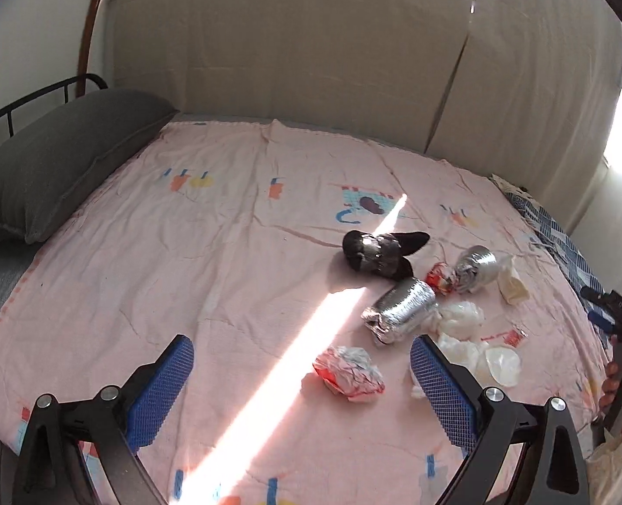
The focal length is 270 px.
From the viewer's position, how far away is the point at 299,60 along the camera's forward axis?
675 mm

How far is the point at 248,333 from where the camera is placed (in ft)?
0.834

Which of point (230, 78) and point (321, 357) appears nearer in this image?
point (321, 357)

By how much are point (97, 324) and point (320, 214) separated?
1.167 ft

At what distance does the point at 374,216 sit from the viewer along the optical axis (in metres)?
0.462

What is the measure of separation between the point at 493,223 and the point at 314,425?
0.664 metres

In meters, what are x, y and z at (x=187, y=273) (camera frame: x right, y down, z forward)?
(-0.145, 0.024, 0.292)

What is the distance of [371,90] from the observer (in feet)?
2.454

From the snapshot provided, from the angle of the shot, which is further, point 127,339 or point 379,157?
point 379,157

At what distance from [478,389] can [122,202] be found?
0.499m

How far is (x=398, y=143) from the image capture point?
881 mm

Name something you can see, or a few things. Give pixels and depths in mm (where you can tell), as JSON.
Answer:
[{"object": "dark foil bag", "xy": [374, 252], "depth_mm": 324}, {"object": "dark grey pillow", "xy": [49, 167]}, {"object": "crushed silver foil bag", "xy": [400, 312], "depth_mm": 254}, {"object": "cream paper bag", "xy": [513, 284], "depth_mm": 346}, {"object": "pink quilt", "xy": [223, 258], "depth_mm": 322}, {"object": "small round clear lid", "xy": [500, 365]}]

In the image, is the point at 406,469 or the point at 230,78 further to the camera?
the point at 230,78

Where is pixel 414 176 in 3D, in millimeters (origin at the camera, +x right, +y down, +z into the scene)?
(275, -203, 659)

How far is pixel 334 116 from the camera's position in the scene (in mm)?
815

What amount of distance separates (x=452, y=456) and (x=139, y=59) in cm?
119.9

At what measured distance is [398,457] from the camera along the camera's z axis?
179mm

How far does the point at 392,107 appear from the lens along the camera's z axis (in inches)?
30.99
